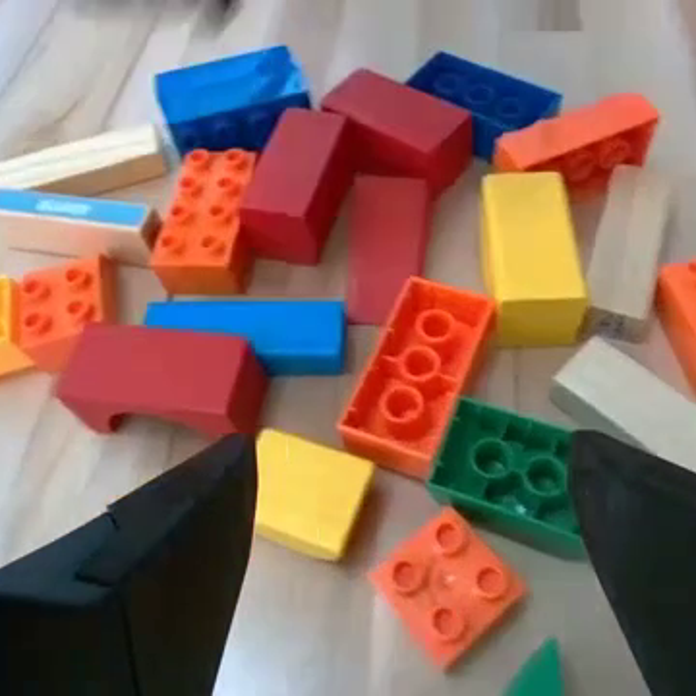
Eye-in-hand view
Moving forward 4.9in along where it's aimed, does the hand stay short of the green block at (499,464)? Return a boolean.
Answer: false
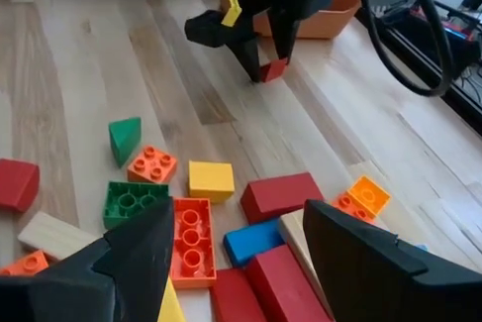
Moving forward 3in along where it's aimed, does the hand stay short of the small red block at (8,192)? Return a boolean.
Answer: true
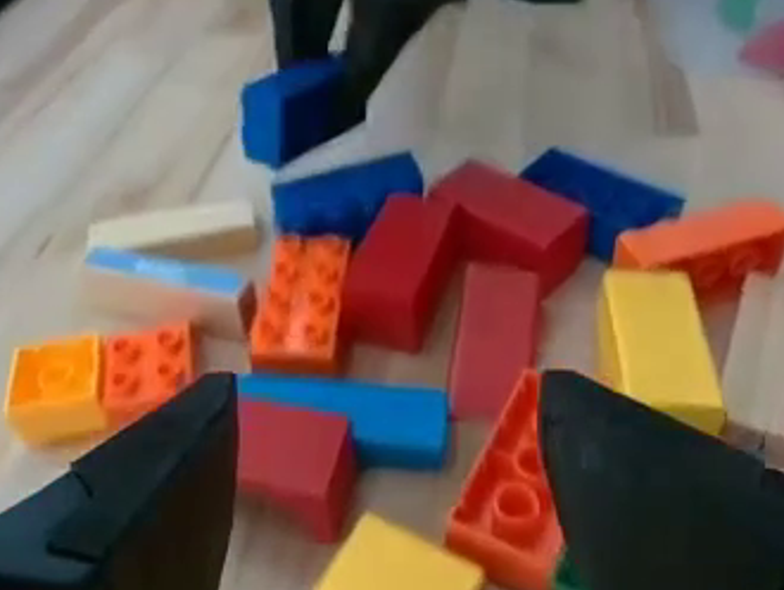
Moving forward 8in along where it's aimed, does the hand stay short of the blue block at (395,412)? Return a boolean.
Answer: false
